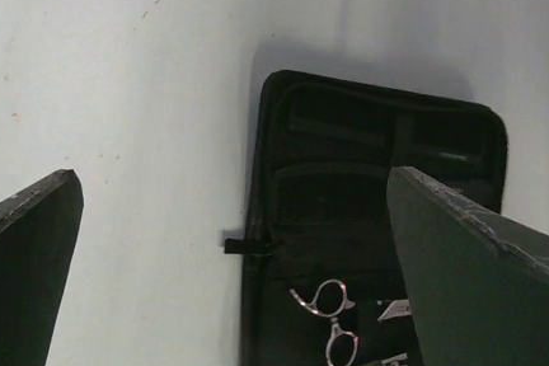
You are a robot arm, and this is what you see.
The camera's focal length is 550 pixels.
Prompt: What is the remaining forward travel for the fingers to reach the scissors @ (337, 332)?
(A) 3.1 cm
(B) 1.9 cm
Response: A

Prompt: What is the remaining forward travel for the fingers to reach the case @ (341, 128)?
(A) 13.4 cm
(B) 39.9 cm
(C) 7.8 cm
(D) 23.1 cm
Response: A

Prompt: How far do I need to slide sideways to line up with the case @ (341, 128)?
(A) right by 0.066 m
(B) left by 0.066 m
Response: A

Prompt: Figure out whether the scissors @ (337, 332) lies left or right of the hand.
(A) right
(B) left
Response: A

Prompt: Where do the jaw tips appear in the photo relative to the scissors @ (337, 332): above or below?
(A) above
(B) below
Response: A

